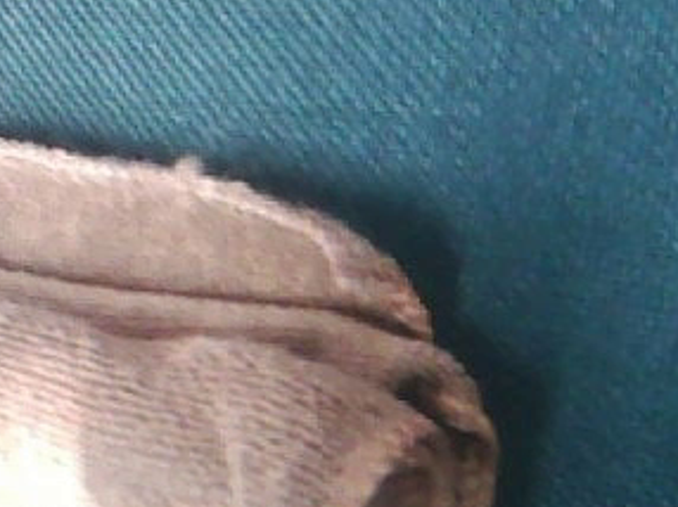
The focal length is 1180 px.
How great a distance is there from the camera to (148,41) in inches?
6.36

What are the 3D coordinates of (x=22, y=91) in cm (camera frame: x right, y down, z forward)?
(-4.5, -2.3, 16.9)

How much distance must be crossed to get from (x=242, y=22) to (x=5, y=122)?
4.0cm

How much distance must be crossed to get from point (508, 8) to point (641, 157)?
0.023 metres

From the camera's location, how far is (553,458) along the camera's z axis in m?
0.142

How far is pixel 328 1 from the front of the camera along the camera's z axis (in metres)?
0.152

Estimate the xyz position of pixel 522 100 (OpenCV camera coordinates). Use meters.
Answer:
(0.021, -0.018, 0.144)

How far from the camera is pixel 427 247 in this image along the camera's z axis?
147 mm

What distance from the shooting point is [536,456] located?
5.63 inches

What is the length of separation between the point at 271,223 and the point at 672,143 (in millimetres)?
46

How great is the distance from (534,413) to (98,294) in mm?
56

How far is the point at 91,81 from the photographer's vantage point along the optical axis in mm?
165

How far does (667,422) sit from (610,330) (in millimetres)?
12

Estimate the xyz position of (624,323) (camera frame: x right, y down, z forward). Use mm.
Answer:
(32, 8, 139)

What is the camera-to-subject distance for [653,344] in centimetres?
13.8

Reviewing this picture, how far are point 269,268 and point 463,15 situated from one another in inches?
1.50

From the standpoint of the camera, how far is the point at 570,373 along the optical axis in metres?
0.142

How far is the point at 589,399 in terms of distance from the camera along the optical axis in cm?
14.1
